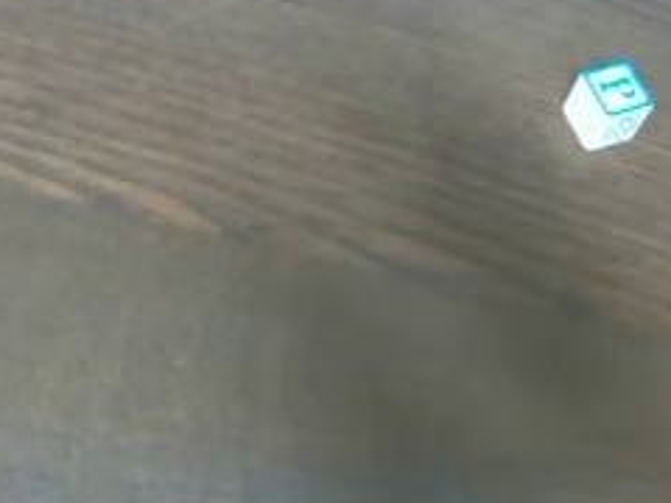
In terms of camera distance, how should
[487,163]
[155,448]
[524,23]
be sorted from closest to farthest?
[155,448] < [487,163] < [524,23]

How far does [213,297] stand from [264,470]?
8.2cm

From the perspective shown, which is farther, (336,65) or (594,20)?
(594,20)

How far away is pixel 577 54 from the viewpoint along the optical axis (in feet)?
1.628

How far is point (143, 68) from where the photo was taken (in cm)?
46.3

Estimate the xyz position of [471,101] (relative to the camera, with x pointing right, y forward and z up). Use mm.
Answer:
(71, 474, 77)

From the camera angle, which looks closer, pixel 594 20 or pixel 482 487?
pixel 482 487

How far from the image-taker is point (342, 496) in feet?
1.232

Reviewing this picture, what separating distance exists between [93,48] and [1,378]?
0.559 ft

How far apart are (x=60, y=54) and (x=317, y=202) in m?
0.143

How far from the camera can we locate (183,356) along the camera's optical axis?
1.304 ft

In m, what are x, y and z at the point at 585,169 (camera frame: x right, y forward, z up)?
(0.130, 0.463, 0.042)

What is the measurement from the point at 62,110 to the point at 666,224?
299 millimetres

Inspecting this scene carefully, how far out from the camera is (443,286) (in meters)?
0.424

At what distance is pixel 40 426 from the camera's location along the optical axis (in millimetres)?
378

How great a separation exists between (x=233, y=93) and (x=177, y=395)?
6.15 inches

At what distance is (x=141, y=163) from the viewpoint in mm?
438

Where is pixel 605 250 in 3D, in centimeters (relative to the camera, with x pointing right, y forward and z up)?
(13.5, 44.2, 0.1)

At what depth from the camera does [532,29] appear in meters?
0.501

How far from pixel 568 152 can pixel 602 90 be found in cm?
3.6

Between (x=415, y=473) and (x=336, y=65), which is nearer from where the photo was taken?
(x=415, y=473)

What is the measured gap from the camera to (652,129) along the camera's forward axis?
479 mm

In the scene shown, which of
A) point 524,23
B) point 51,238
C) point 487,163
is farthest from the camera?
point 524,23
